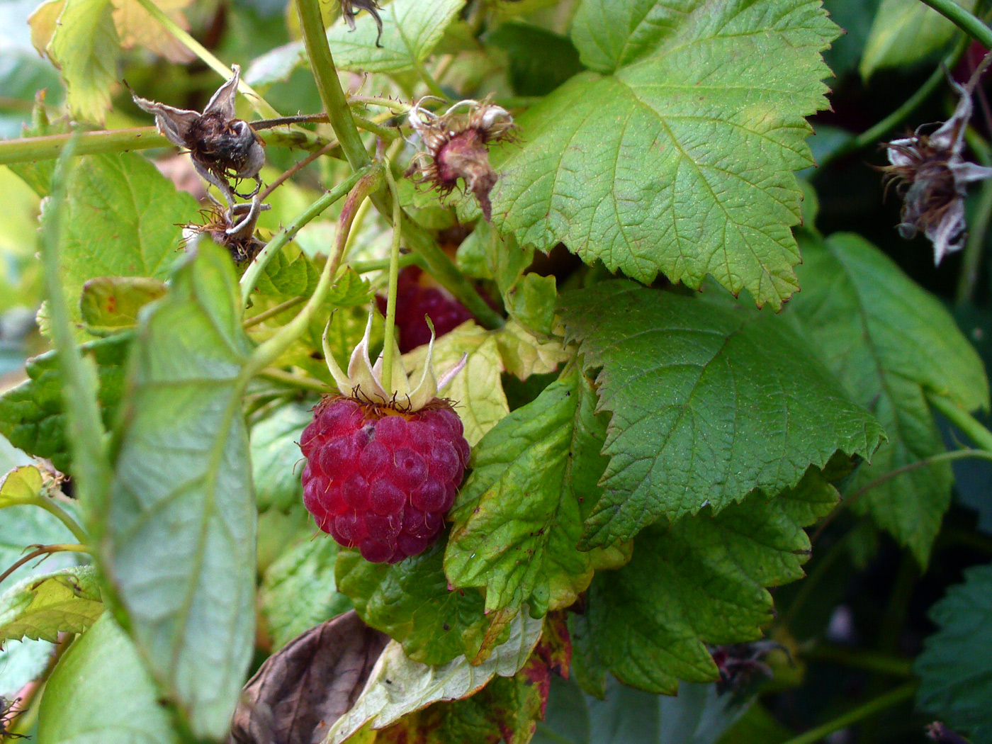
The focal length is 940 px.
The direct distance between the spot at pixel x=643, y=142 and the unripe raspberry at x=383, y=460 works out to 49 mm.
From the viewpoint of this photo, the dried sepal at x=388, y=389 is 106 mm away.
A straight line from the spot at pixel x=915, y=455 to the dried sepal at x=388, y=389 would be 85 mm long.
